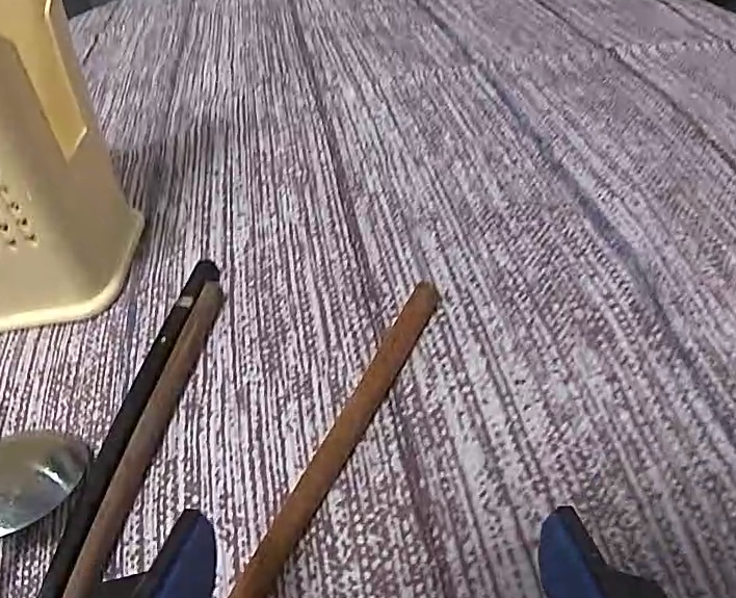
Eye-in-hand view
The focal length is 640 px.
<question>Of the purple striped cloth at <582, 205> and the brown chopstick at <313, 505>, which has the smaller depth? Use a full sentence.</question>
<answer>Of the two, the purple striped cloth at <582, 205> and the brown chopstick at <313, 505>, the one nearest the camera is the brown chopstick.</answer>
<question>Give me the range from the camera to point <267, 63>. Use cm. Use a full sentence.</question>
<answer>Looking through the camera, point <267, 63> is about 35.5 centimetres away.</answer>
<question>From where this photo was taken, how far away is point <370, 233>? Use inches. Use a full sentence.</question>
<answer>The z-distance from the camera to point <370, 233> is 8.9 inches.</answer>
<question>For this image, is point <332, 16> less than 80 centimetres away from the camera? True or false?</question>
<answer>true</answer>
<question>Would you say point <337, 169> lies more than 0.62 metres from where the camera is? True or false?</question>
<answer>false</answer>
